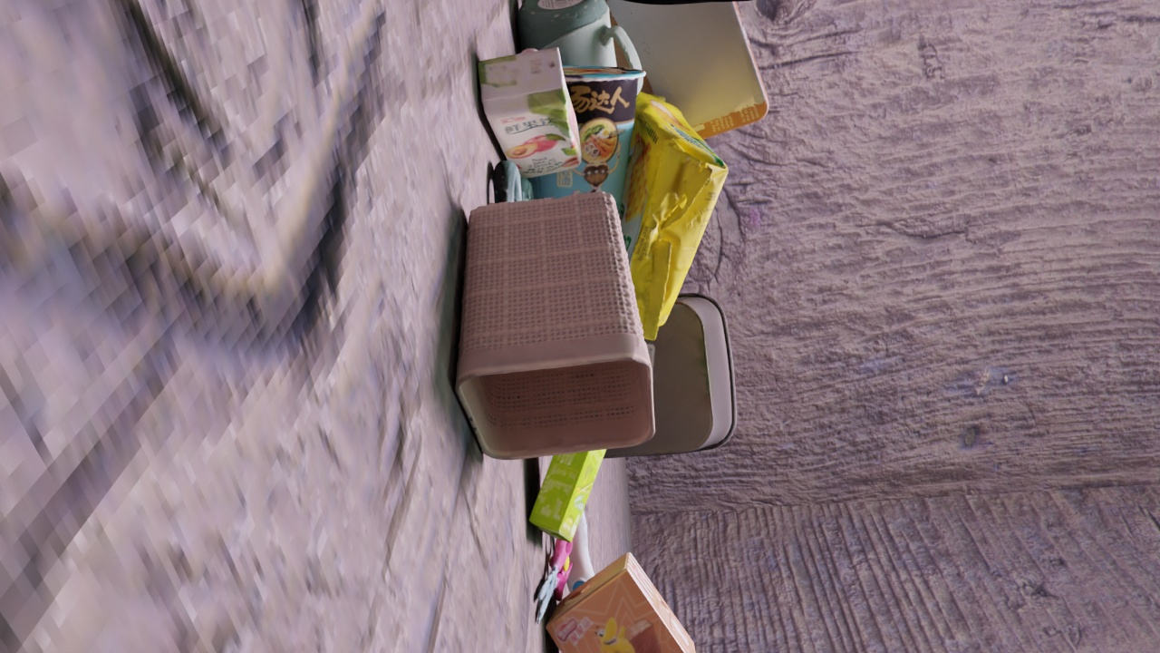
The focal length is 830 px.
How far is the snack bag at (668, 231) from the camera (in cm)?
73.8
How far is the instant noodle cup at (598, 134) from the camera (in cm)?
67.9
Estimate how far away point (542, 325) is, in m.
0.386
